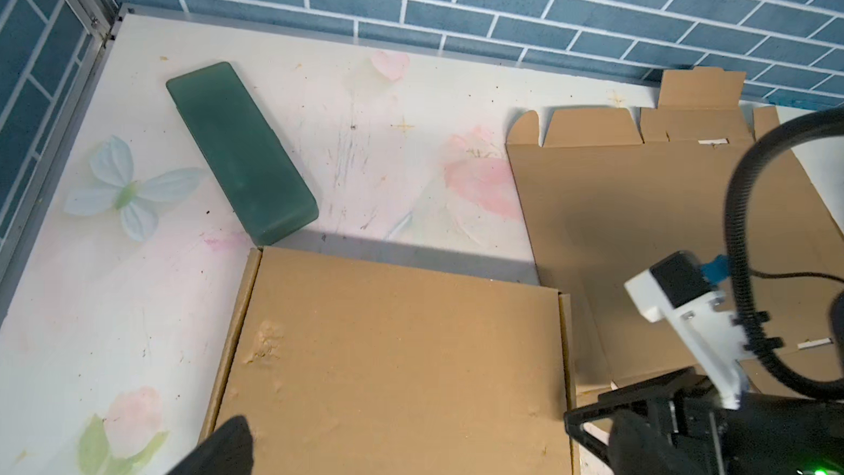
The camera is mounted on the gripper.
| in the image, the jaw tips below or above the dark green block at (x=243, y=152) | below |
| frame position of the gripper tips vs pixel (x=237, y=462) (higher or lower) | higher |
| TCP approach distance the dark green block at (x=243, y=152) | 12 inches |
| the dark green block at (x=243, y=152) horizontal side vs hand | left |
